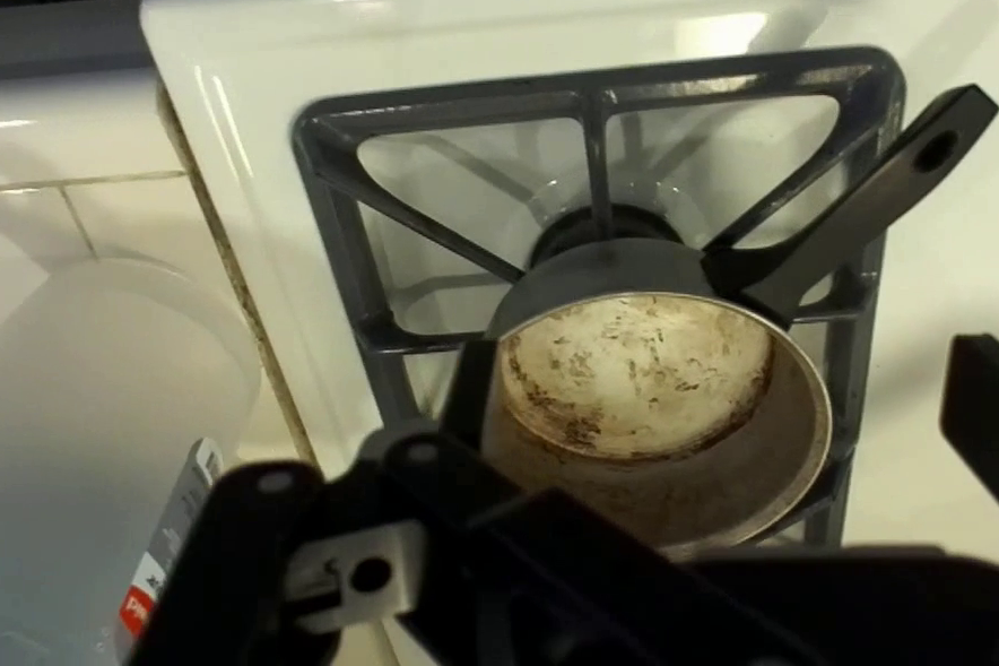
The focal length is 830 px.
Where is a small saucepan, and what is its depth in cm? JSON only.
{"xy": [658, 404], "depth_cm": 40.9}
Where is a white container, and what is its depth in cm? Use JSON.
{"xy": [5, 494], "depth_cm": 28.2}
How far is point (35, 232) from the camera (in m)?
0.381
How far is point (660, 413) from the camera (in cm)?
41.3
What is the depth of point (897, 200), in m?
0.292
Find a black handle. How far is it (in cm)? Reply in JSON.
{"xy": [763, 277], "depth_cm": 31.4}
